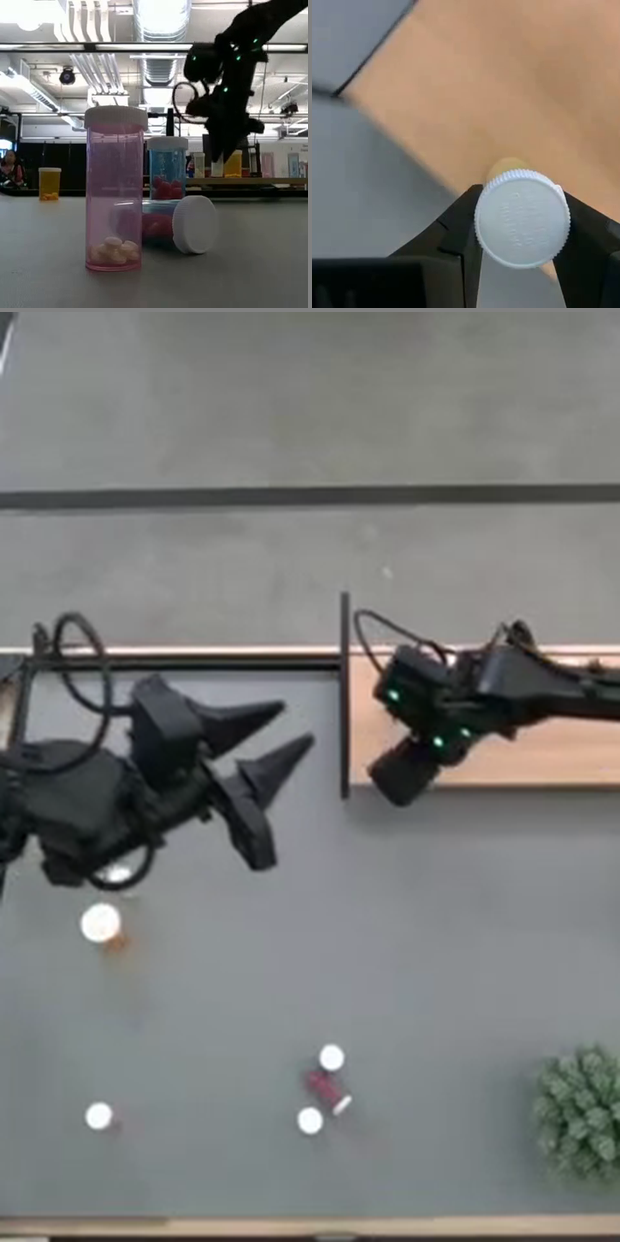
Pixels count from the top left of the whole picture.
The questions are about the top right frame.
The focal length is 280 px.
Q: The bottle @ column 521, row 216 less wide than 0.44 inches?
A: no
